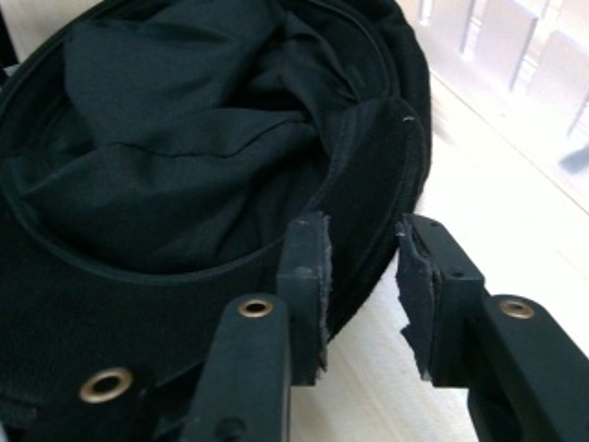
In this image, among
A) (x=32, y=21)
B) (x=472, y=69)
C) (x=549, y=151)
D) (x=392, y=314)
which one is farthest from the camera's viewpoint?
(x=32, y=21)

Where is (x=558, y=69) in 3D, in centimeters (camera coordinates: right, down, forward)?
(11.9, -6.9, 17.0)

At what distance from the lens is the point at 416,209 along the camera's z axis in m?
0.20

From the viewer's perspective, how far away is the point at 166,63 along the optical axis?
0.23 metres

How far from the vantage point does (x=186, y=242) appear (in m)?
0.19

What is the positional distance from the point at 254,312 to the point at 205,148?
14.7 cm

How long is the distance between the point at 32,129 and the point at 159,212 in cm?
10.5

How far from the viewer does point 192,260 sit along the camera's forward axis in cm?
19.0

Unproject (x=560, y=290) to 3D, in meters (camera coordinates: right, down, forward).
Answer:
(0.121, 0.031, 0.171)

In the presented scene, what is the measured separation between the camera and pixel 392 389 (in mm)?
157

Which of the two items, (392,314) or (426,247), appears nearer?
(426,247)

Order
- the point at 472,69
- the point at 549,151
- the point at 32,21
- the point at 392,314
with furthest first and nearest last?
the point at 32,21 → the point at 472,69 → the point at 549,151 → the point at 392,314

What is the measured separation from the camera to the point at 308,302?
0.08m

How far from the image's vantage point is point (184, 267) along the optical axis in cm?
19.0

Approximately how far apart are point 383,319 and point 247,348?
0.399 ft

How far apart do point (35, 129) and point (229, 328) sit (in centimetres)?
22.3

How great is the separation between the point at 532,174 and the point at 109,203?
212 millimetres

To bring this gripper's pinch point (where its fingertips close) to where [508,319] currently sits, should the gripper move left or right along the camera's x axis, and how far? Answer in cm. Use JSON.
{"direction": "right", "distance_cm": 1.8}

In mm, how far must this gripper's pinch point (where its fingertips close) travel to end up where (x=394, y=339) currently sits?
75

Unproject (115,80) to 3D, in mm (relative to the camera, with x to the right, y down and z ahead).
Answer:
(-95, -75, 221)

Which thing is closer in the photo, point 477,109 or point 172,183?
point 172,183

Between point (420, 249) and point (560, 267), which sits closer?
point (420, 249)

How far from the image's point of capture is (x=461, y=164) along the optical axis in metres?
0.21

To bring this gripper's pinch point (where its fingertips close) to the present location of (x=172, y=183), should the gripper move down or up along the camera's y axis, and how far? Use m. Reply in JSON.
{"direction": "up", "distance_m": 0.024}

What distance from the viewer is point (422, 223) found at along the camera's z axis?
9.8 cm

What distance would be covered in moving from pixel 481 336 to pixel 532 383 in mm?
18

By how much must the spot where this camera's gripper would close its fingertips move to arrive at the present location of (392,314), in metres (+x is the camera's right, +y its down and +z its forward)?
(0.025, 0.034, 0.061)
